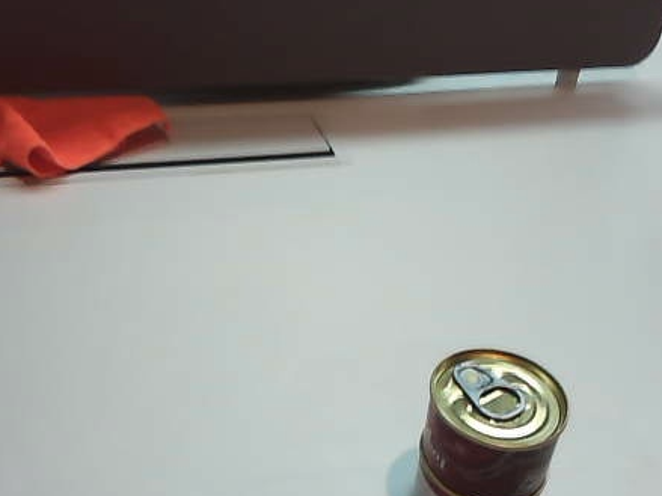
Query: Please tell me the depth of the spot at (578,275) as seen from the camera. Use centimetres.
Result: 47.7 cm
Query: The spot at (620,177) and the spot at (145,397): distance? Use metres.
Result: 0.458 m
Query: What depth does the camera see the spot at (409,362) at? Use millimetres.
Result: 391 mm
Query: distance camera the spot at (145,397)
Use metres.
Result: 0.358 m
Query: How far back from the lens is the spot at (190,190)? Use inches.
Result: 21.7 in
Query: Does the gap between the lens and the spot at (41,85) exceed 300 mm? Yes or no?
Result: yes
